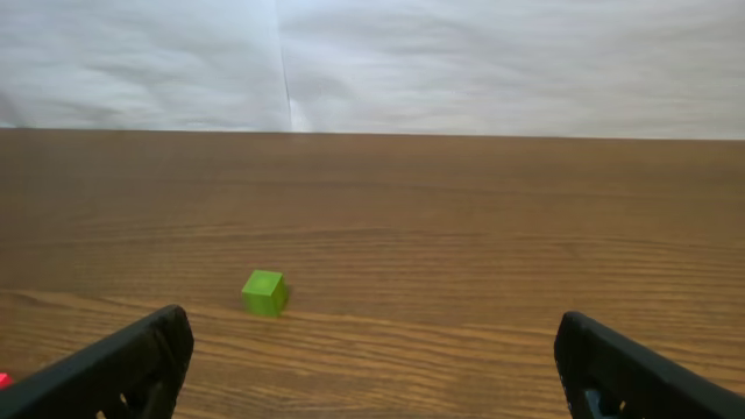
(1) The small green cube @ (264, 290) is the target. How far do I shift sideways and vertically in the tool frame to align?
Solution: left 3.6 in, down 5.2 in
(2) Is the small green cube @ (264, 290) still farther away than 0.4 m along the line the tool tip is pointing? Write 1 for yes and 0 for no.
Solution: 0
